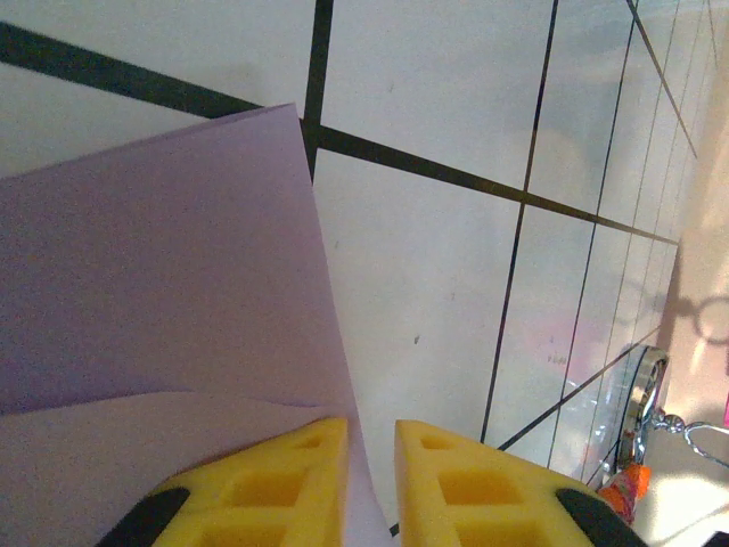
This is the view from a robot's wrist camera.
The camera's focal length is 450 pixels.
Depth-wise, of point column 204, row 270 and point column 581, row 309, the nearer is point column 204, row 270.
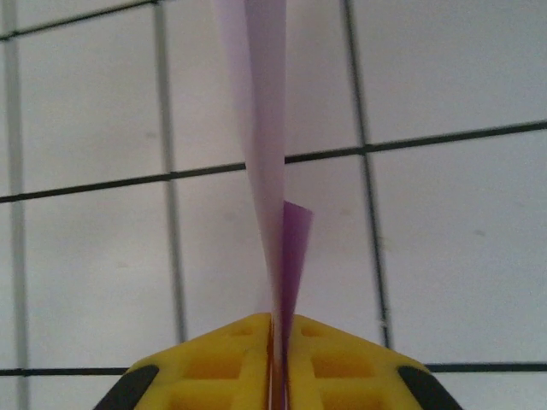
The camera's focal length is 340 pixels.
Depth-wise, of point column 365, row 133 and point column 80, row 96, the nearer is point column 365, row 133.
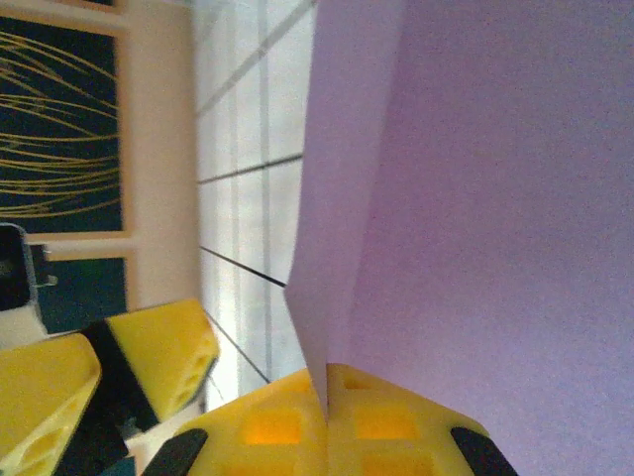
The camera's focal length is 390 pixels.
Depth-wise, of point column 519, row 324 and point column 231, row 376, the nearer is point column 519, row 324.
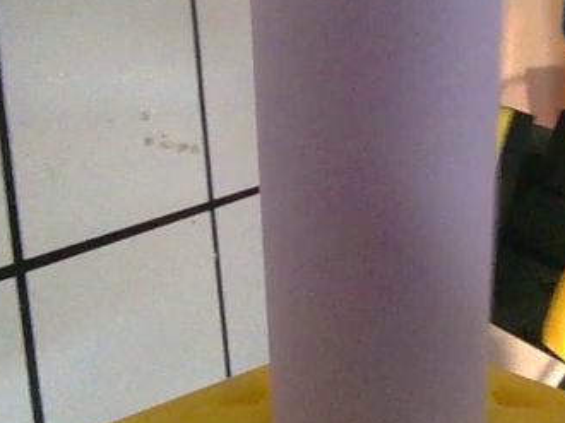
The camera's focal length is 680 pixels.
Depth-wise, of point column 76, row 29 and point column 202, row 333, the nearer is point column 76, row 29.
